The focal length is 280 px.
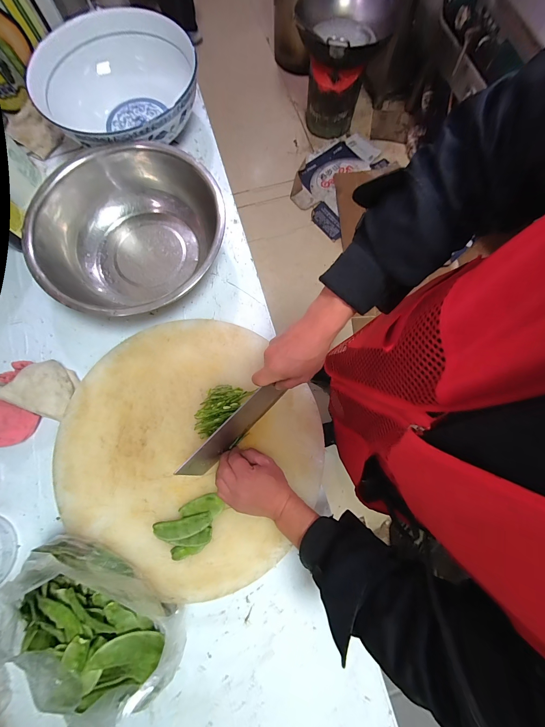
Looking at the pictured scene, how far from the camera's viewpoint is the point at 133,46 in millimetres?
645

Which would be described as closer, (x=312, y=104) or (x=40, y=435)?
(x=40, y=435)

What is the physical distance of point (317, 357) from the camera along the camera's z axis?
1.195 ft

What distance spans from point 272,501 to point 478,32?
1.875 metres

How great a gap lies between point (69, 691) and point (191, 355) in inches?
18.80

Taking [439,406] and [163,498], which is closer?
[439,406]

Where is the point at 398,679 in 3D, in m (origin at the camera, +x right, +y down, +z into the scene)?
(0.122, 0.305, 0.268)

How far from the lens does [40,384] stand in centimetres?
50.3

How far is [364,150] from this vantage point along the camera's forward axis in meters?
1.843

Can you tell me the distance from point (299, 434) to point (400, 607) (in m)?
0.249

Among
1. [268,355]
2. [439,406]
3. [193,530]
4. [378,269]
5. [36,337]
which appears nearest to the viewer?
[439,406]

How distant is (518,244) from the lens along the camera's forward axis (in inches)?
7.49

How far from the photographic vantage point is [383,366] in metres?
0.363

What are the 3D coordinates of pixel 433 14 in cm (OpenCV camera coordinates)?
(77.2, -167.0, 132.4)

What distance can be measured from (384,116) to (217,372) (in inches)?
95.67

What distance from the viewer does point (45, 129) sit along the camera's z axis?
70.9cm

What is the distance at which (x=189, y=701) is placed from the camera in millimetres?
448

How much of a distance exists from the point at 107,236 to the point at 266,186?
1478mm

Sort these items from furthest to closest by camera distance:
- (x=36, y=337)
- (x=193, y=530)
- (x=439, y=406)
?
(x=36, y=337), (x=193, y=530), (x=439, y=406)

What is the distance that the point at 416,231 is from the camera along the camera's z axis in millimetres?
277

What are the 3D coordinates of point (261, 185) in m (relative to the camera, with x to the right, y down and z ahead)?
(-0.070, -1.148, 1.789)

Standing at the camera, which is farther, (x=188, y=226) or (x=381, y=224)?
(x=188, y=226)

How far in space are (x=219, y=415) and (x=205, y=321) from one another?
0.183 meters
